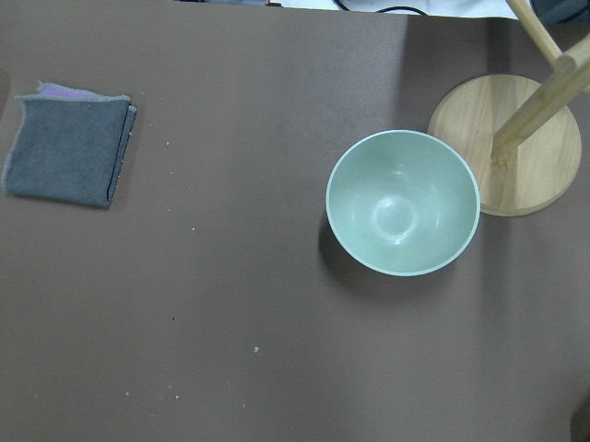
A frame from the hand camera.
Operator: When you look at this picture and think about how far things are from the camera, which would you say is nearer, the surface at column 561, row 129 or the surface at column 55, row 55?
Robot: The surface at column 561, row 129.
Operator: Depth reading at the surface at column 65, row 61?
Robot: 19.8 inches.
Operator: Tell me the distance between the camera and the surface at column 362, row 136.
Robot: 18.0 inches.
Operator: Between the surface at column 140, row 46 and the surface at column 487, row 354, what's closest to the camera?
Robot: The surface at column 487, row 354.
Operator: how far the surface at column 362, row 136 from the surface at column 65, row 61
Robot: 14.2 inches.
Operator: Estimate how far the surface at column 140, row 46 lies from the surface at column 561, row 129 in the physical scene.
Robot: 18.5 inches.
